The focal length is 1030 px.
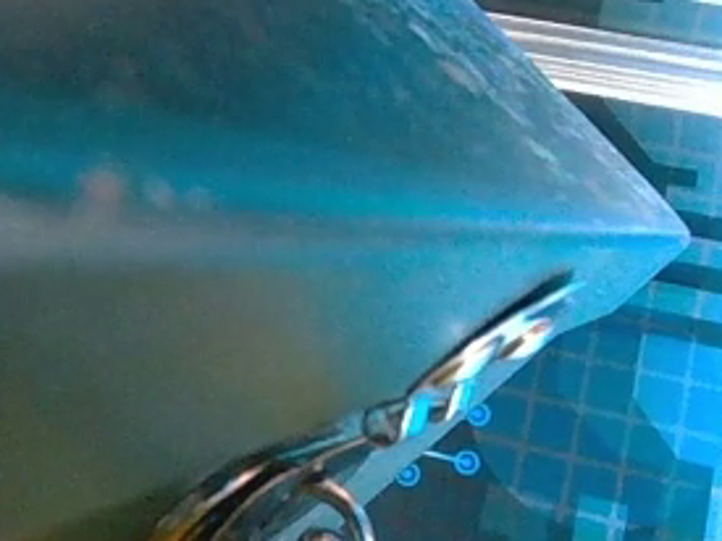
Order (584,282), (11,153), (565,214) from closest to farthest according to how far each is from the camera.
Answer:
(11,153) < (565,214) < (584,282)

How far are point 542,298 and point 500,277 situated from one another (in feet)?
0.07

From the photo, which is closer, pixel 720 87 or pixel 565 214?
pixel 565 214

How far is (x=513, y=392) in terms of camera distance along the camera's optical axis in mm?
758

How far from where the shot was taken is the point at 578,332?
77.0 centimetres

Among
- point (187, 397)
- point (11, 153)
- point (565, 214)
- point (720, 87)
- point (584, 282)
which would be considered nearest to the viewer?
point (11, 153)

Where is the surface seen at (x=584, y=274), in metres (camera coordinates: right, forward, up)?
(0.025, 0.116, 0.000)

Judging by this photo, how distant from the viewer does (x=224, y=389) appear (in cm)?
6.8

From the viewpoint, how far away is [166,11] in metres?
0.06

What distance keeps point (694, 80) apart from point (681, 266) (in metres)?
0.16

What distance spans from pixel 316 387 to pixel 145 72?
31mm

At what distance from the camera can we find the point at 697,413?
29.10 inches

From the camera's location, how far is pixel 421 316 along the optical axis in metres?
0.08

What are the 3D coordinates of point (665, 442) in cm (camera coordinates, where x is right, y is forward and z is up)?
(21.5, 73.2, -12.1)

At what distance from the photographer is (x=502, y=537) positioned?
0.71m

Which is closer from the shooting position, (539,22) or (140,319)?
(140,319)

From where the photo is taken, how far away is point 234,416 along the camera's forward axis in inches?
2.85

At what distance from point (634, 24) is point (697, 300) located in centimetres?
22.7

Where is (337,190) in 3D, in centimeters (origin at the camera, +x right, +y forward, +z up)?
(-0.2, 6.4, 0.5)

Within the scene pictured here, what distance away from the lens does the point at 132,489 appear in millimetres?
69

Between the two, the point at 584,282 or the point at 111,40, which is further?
the point at 584,282

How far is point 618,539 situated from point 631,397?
10.2 cm
